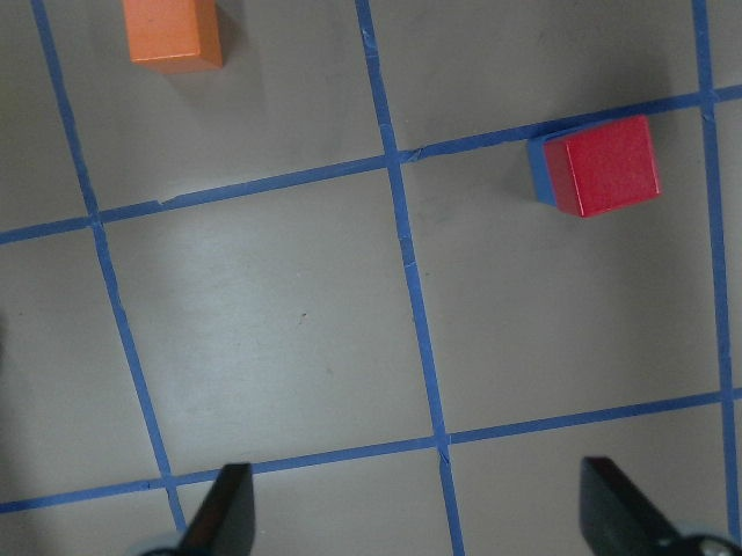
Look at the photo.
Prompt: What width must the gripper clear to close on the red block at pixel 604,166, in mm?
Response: 62 millimeters

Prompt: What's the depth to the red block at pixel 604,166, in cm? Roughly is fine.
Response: 32 centimeters

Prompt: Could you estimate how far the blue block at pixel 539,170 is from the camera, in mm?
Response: 390 millimeters

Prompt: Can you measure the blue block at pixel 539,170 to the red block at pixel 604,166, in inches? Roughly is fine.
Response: 3 inches

